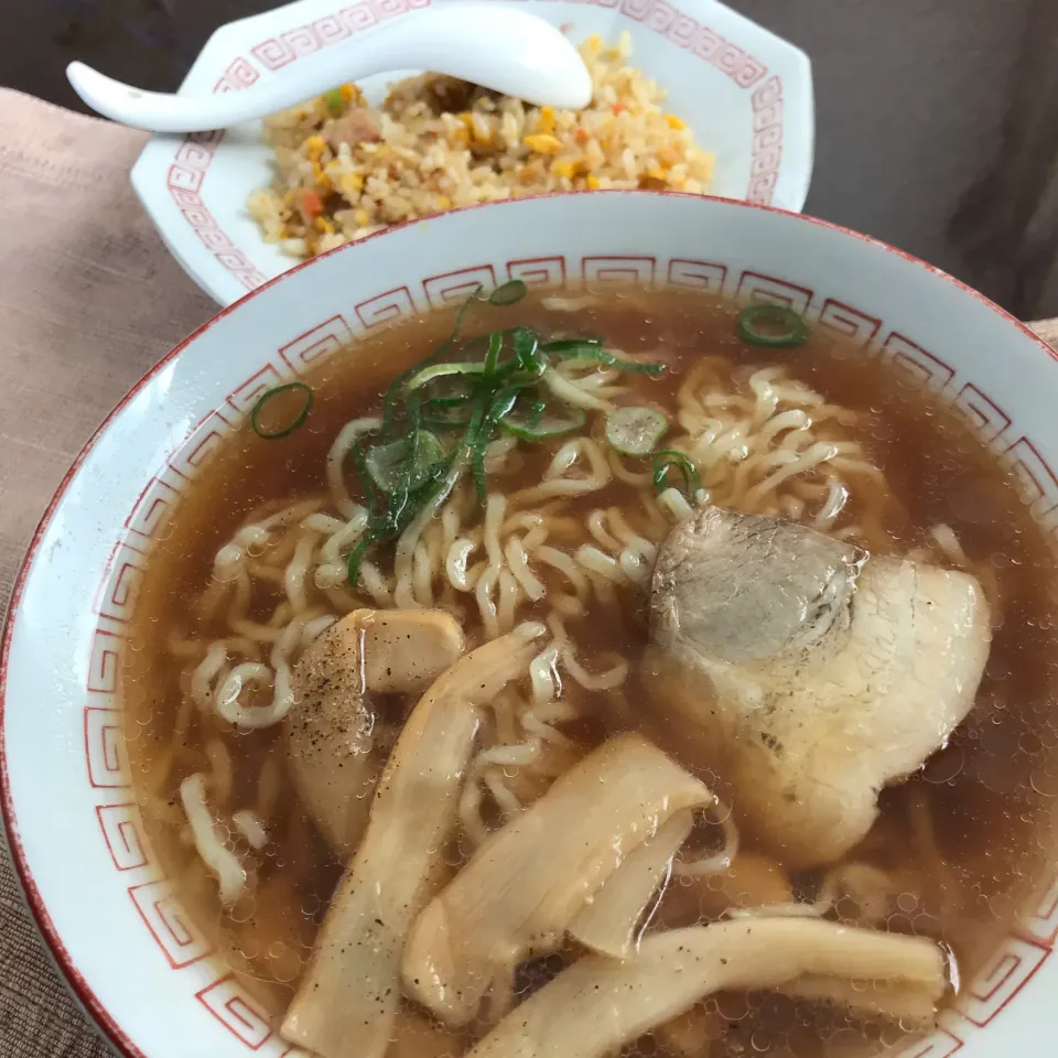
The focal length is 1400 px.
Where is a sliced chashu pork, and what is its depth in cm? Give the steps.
Location: (809, 672)
Endpoints: (660, 550), (921, 762)
Size in the image = √((921 - 660)² + (762 - 550)²) = 336 px
True size ≈ 6.3 cm
Depth = focal length × true size / size in the image = 1400 × 6.3 / 336 = 26.2 cm
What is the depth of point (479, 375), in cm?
30.1
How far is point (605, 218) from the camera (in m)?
0.30
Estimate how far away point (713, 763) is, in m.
0.26
